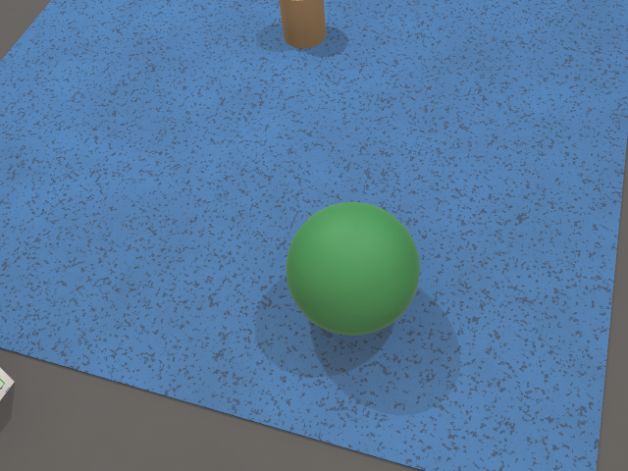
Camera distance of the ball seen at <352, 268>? The ball seen at <352, 268> sits 12.6 in from the camera.
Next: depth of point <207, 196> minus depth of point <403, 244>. How much farther point <207, 196> is than point <403, 244> from the camera: 3.9 in.
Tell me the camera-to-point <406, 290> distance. Point <406, 290> has a depth from the camera of 13.1 in.
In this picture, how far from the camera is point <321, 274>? Point <321, 274> lies at roughly 12.8 in from the camera.
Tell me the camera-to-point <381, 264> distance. Measured from the camera, point <381, 264> is 12.7 in away.
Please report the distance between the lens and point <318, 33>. The depth of point <318, 33> is 19.6 in.
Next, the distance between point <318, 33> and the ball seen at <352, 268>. Point <318, 33> and the ball seen at <352, 268> sit about 9.4 in from each other.
